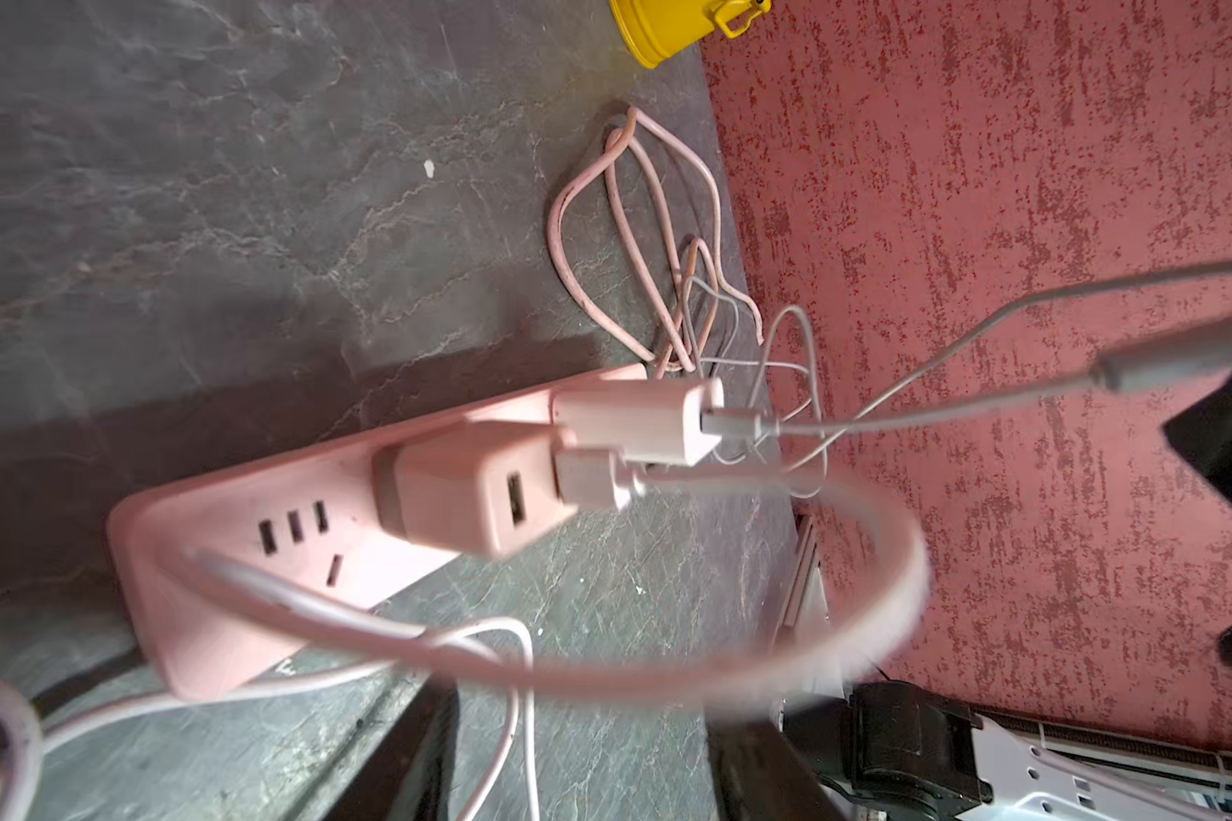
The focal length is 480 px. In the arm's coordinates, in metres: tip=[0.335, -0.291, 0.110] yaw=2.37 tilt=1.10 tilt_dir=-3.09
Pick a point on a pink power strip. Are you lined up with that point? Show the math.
Pink power strip: at (282, 513)
Spot straight below the gripper: (335, 638)
Error right in the image ≈ -0.033 m
Error up in the image ≈ 0.034 m
Image right, in the arm's axes = (cos(yaw), sin(yaw)) = (cos(2.37), sin(2.37)) = (-0.717, 0.697)
Image up, in the arm's axes = (-sin(yaw), cos(yaw)) = (-0.697, -0.717)
Move = error right × image right + error up × image up = -0.033 × (-0.717, 0.697) + 0.034 × (-0.697, -0.717) = (0.000, -0.047) m
Goal = tip + move = (0.335, -0.291) + (0.000, -0.047) = (0.335, -0.338) m
Length of the move = √(0.000² + (-0.047)²) = 0.047 m
Lined up (within 0.02 m)? 0.047 ≥ 0.02, so no
